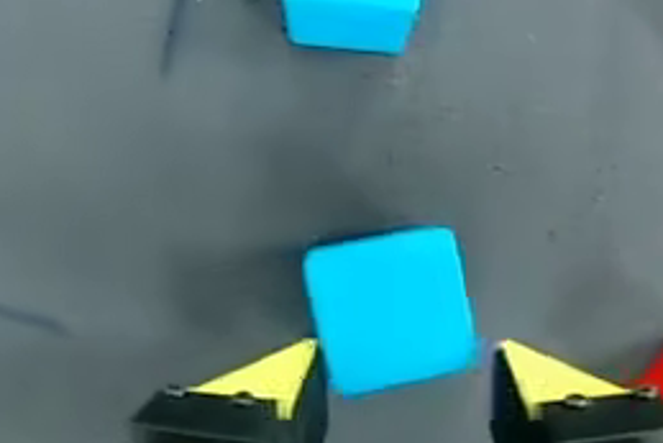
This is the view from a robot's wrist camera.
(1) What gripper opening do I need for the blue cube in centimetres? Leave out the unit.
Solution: 3.1
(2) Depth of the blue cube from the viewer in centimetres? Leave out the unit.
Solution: 10.3
